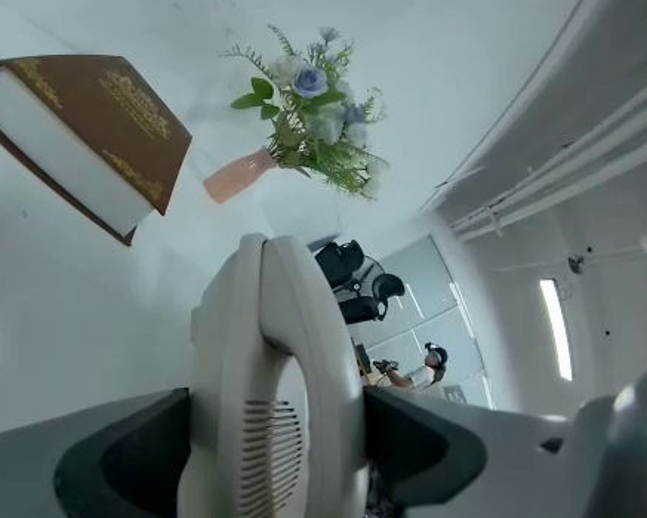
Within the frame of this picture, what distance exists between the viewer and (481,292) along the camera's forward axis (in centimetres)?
310.8

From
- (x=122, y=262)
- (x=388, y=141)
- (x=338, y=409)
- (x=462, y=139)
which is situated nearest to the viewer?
(x=338, y=409)

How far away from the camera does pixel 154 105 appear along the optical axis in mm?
194

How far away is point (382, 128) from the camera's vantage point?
741 mm

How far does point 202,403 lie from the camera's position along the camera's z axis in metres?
0.081

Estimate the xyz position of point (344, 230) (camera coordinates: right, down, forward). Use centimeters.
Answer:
(17.2, -23.8, 187.3)

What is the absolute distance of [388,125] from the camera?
0.741m

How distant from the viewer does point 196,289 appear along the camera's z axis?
0.671ft

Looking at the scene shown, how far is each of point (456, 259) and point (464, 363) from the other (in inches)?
60.18

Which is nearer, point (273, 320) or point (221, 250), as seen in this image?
point (273, 320)

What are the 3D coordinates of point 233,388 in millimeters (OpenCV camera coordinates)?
(-38, 57, 82)

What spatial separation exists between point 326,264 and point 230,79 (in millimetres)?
1564

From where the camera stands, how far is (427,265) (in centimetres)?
321.9

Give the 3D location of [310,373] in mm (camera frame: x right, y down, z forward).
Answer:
(-4, 48, 87)

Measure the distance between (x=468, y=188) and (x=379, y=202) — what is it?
7.442 ft

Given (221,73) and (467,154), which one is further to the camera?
(467,154)

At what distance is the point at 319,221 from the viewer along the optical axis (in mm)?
1352

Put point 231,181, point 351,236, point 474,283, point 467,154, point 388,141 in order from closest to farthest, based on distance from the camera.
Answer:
point 231,181, point 388,141, point 467,154, point 351,236, point 474,283

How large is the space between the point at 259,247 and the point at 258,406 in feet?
0.253

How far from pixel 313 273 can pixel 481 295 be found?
12.643 feet

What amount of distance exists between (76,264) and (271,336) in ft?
0.433

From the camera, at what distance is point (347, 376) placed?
0.089 m

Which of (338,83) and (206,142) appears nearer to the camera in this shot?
(338,83)
